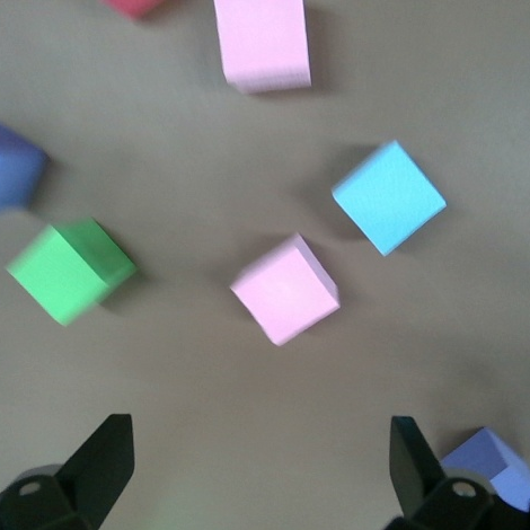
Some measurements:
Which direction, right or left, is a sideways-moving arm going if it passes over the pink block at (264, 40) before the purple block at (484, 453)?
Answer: right
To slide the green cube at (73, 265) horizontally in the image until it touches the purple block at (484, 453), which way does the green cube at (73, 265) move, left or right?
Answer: right
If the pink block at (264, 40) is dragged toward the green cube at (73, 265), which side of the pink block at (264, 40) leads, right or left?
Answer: left
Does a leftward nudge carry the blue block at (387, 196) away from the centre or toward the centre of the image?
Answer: toward the centre
